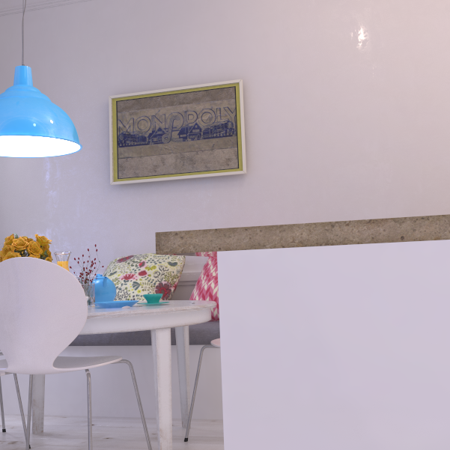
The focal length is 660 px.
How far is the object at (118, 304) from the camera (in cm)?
291.6
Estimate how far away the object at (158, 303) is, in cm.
298.0
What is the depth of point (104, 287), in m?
3.136
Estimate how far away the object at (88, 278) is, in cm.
305.4
